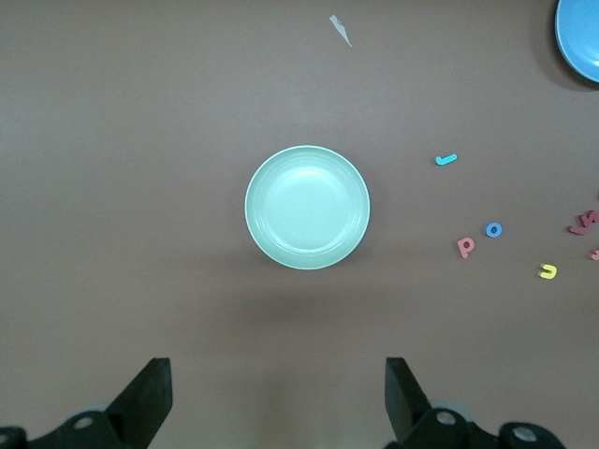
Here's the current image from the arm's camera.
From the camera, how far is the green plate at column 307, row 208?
Roughly 23.4 inches
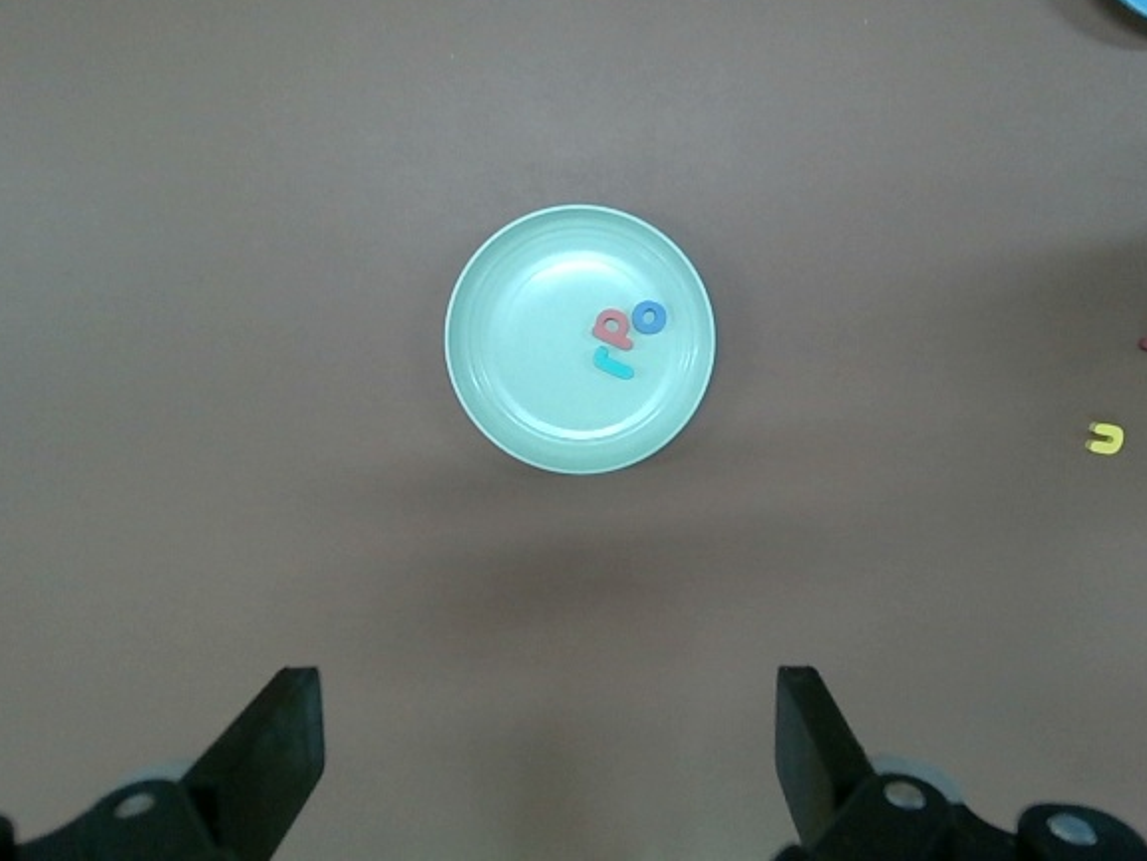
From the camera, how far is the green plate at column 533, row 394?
Roughly 23.1 inches
